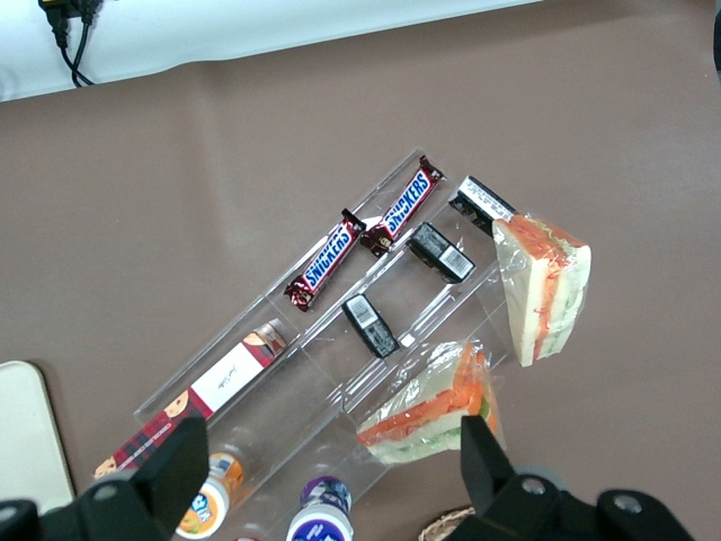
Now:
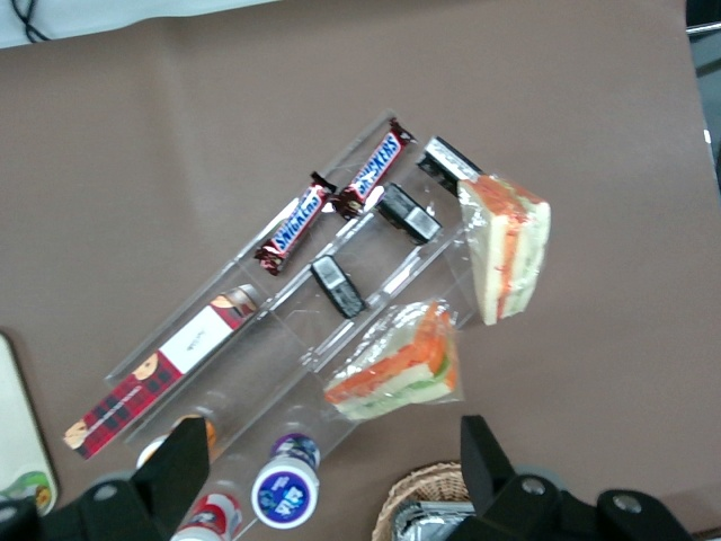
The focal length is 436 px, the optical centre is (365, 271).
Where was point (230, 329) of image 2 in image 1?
[261, 367]
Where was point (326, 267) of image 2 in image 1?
[359, 306]
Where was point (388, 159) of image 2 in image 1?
[418, 196]
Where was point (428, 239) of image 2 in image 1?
[462, 278]
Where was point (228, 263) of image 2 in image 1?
[258, 298]
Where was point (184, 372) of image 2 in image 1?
[214, 410]
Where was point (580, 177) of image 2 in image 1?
[612, 213]
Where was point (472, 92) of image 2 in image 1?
[501, 130]
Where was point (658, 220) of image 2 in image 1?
[694, 256]
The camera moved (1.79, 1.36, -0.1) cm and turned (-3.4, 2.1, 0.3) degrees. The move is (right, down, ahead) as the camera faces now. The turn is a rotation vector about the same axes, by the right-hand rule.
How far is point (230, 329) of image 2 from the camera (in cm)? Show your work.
In image 1: (261, 367)
Lens distortion: small
Corrected for the turn = (261, 367) rotated by (3.4, -2.1, -0.3) degrees = (246, 342)
Parallax in x = 246 - 230 = 16 px
Pixels from centre = 246 - 365 = -119 px
Depth = (focal length · move right - pixels from centre · move ahead) / parallax = (436 · 1.79 - (-119) · (-0.1)) / 16 = (780.44 - 11.9) / 16 = 768.54 / 16 = 48.0 cm
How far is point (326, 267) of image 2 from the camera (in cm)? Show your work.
In image 1: (359, 306)
Lens distortion: small
Corrected for the turn = (359, 306) rotated by (3.4, -2.1, -0.3) degrees = (343, 280)
Parallax in x = 343 - 326 = 17 px
Pixels from centre = 343 - 365 = -22 px
Depth = (focal length · move right - pixels from centre · move ahead) / parallax = (436 · 1.79 - (-22) · (-0.1)) / 17 = (780.44 - 2.2) / 17 = 778.24 / 17 = 45.8 cm
